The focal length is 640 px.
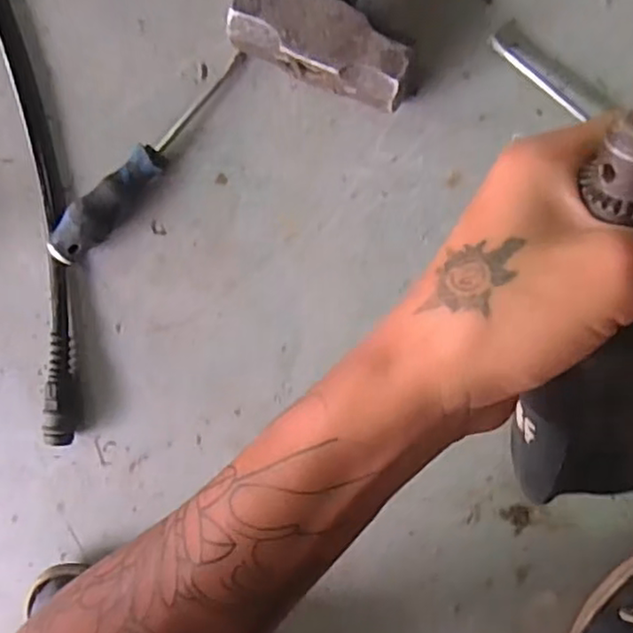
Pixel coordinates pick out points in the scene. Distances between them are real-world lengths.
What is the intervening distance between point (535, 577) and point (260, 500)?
388mm

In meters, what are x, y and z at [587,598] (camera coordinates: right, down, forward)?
(0.220, 0.229, 0.497)

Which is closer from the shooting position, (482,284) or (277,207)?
(482,284)

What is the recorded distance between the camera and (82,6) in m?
0.53

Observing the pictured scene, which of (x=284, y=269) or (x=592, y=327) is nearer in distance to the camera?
(x=592, y=327)

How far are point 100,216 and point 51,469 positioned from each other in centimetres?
22.3

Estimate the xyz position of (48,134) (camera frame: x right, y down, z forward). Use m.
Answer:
(-0.214, -0.143, 0.536)

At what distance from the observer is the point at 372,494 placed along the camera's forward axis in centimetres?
22.0

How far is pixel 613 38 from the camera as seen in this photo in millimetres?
486

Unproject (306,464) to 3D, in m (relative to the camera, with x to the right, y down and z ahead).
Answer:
(-0.003, 0.049, 0.207)

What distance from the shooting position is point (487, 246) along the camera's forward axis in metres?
0.20

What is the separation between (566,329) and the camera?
0.608ft

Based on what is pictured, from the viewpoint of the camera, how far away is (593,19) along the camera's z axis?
19.21 inches

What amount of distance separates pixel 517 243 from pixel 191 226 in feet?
1.21

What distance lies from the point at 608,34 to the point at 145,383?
1.444ft

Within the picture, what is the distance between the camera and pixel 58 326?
531 millimetres

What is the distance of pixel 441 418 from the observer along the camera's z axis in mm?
204

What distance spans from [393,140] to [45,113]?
278 mm

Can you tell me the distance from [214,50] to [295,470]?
40.5 centimetres

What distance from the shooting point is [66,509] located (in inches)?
21.58

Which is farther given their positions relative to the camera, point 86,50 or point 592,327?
point 86,50
